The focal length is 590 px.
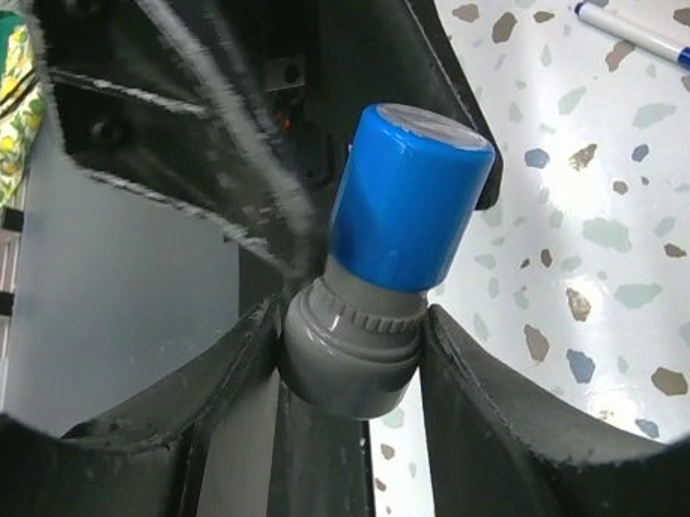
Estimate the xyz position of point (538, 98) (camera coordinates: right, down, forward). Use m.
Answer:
(0.117, -0.097, 0.351)

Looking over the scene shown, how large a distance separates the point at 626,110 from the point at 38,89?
72.1cm

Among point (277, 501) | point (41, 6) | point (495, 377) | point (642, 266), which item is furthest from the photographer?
point (277, 501)

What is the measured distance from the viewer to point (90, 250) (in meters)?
0.636

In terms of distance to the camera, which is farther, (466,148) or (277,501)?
(277,501)

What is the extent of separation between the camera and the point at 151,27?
13.1 cm

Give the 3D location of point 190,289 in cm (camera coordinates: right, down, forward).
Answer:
(-13.3, 2.6, 51.3)

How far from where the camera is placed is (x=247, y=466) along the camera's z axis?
0.099m

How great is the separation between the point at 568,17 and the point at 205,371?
0.339 m

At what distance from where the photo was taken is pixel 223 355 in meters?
0.106

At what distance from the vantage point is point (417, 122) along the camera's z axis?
11.6 centimetres

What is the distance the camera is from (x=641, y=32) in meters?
0.314

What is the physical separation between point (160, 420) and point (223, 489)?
1.5 cm

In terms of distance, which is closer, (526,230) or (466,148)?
(466,148)

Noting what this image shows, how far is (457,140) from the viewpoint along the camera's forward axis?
0.114m

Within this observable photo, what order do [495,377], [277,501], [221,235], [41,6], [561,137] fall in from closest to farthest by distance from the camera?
1. [495,377]
2. [41,6]
3. [561,137]
4. [277,501]
5. [221,235]

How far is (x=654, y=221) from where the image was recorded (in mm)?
297

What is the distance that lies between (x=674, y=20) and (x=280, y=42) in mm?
257

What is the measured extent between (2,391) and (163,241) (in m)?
0.315

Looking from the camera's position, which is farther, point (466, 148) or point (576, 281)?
point (576, 281)

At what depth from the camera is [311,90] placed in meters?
0.164

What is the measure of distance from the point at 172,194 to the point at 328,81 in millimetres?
52

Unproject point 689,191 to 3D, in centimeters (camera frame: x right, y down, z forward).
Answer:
(17.2, -3.3, 28.9)
